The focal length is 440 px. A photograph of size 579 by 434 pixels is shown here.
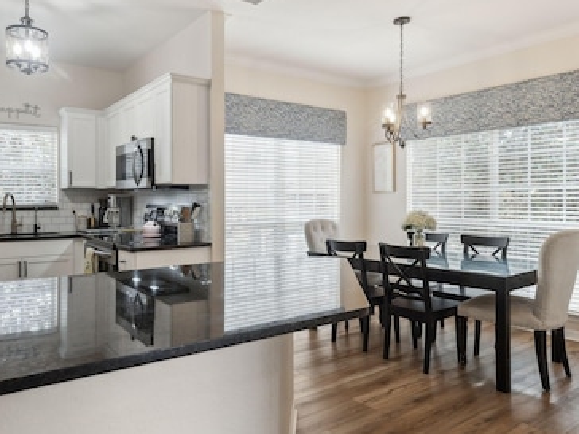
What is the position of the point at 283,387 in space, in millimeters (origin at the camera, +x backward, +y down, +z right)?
(-1621, 617, -35)

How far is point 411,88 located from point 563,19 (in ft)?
5.39

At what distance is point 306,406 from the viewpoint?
2657 mm

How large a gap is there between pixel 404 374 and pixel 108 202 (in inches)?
132

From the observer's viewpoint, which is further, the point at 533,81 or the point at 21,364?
the point at 533,81

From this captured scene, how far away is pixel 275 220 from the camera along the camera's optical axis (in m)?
5.10

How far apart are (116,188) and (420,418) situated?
3.32 metres

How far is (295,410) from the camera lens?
2502mm

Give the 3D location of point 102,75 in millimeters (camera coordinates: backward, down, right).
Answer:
(-4595, -1598, -2123)

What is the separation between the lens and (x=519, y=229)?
460cm

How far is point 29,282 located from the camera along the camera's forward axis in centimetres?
159

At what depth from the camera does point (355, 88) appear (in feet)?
19.2

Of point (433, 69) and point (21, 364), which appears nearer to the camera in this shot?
point (21, 364)

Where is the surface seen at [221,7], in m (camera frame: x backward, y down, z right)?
(-3.35, -1.66, -0.55)

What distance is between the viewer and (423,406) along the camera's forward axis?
9.05 ft

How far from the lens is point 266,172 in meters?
5.01

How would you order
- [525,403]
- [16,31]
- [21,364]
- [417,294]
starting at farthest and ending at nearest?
[417,294] → [525,403] → [16,31] → [21,364]

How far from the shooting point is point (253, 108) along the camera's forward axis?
4780 mm

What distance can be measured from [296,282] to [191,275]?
17.3 inches

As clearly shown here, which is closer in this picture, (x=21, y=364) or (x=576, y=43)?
(x=21, y=364)

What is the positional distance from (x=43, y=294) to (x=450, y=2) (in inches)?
140

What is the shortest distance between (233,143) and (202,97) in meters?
1.28

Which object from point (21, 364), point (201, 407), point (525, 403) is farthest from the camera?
point (525, 403)
